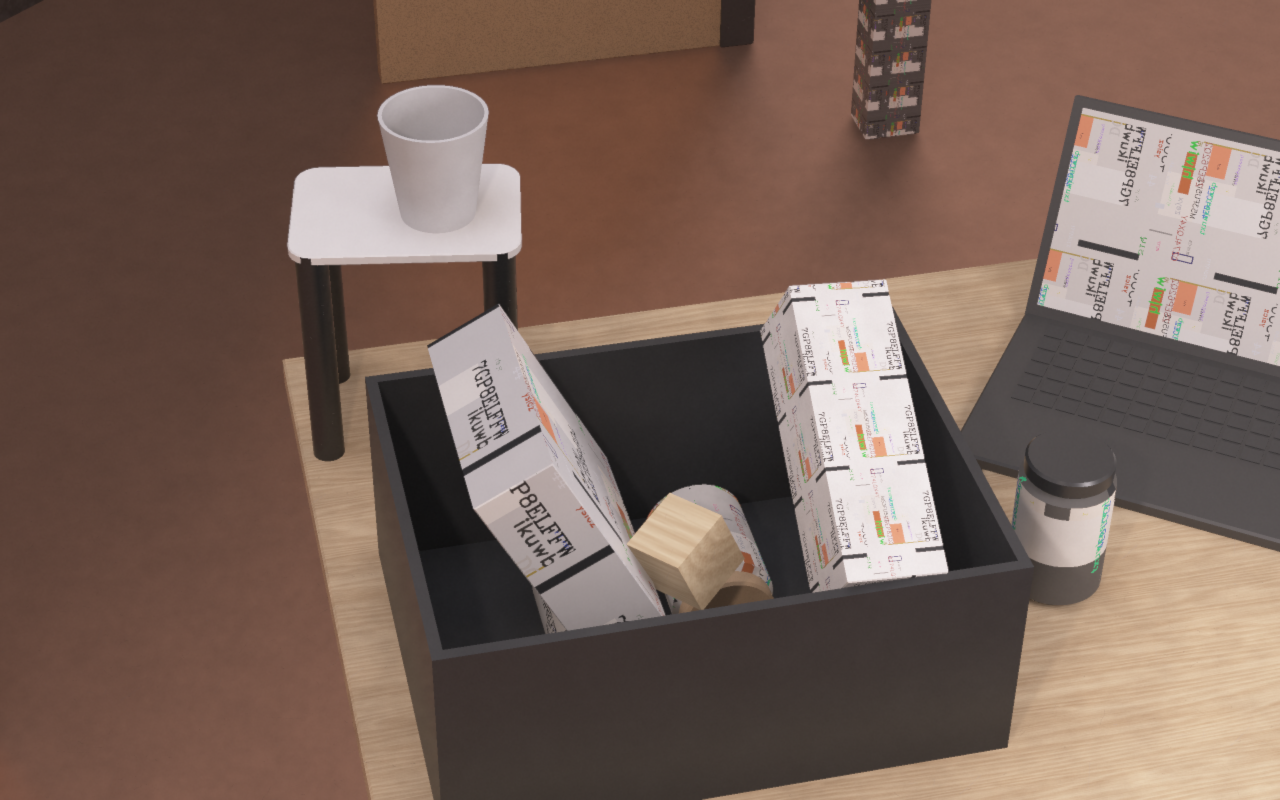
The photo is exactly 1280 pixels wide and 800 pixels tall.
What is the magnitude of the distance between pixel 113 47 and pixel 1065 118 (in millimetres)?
1682

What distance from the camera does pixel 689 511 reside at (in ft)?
5.328

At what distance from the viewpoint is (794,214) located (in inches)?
151.77

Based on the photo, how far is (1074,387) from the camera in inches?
78.00

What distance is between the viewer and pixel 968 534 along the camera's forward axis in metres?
1.671

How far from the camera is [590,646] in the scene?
4.991ft

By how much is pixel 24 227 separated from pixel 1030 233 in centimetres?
160.4

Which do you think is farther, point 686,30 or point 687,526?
point 686,30

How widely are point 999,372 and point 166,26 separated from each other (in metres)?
2.676

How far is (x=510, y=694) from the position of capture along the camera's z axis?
153.1 centimetres

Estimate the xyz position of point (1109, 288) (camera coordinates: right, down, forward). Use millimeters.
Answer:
(400, -95, 2035)

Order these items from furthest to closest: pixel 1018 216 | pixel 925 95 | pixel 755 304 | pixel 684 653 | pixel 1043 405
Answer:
pixel 925 95 → pixel 1018 216 → pixel 755 304 → pixel 1043 405 → pixel 684 653

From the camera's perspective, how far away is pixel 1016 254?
377.0 cm

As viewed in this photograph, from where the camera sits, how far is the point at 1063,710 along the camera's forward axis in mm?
1705

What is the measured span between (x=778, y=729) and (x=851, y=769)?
75mm

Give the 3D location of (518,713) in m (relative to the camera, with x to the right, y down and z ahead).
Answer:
(-0.078, 0.202, 1.543)

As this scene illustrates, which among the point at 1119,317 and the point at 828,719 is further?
the point at 1119,317
